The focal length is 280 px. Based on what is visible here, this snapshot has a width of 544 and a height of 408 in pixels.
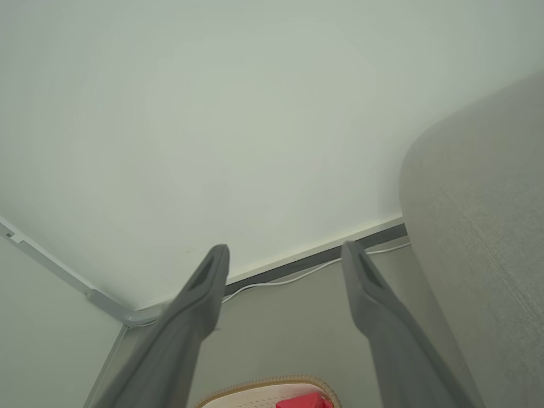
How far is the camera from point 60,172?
2.206ft

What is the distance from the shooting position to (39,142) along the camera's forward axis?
629mm

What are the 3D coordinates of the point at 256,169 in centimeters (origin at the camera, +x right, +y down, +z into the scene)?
(-3.7, -7.9, 64.6)

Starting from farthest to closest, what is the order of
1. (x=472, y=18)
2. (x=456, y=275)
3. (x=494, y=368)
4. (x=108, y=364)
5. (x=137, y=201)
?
(x=108, y=364), (x=137, y=201), (x=472, y=18), (x=456, y=275), (x=494, y=368)

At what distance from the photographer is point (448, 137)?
0.373 metres

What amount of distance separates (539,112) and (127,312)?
3.680ft

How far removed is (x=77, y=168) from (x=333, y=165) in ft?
1.940

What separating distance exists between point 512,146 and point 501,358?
212 mm

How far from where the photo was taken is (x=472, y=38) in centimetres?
47.6

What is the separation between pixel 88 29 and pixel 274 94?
337mm

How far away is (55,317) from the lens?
769mm

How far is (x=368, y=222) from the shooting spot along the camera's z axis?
2.368 ft

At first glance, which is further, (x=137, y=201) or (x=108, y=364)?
(x=108, y=364)

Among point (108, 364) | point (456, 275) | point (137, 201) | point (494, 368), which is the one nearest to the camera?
point (494, 368)

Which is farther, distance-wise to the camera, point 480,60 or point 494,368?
point 480,60

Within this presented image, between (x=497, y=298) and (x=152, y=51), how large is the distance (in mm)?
610

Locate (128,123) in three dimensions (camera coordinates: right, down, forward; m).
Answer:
(-0.297, -0.166, 0.598)

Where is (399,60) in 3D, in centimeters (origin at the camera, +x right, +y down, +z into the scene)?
(22.6, -25.6, 50.5)

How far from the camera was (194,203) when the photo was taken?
710 millimetres

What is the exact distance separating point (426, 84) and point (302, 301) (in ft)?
1.849

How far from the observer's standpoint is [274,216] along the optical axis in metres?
0.723

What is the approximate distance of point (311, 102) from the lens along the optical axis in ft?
1.825
